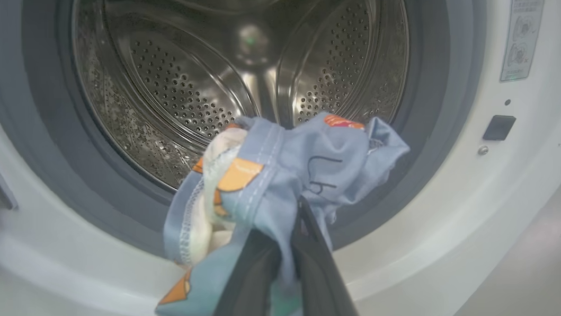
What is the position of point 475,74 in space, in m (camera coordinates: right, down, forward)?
(0.143, -0.061, 0.183)

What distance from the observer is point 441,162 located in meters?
0.22

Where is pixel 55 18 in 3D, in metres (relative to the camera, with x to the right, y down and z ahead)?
(-0.149, -0.092, 0.177)

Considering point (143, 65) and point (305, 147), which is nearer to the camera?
point (305, 147)

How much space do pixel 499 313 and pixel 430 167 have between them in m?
0.58

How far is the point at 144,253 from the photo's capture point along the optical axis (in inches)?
9.51

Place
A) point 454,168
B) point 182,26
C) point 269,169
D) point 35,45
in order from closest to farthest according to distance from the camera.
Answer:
point 269,169
point 35,45
point 454,168
point 182,26

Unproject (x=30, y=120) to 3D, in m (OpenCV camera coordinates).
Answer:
(-0.158, -0.024, 0.167)

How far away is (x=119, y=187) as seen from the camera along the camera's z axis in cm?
23.8

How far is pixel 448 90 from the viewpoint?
0.18m

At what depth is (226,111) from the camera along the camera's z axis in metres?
0.54

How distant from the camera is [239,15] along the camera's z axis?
1.506 feet

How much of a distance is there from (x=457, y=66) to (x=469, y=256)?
21.7 cm

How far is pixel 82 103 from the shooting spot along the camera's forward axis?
0.23 m

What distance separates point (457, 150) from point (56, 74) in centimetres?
31.8

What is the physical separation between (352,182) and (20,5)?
0.614 feet

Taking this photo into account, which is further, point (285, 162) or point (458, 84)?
point (458, 84)

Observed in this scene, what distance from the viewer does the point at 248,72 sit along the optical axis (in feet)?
1.66

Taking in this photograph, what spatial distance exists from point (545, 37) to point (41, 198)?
388 millimetres

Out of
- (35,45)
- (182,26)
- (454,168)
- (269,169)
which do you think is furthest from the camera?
(182,26)

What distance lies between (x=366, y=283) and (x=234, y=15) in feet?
1.51

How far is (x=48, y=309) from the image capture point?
0.788 ft
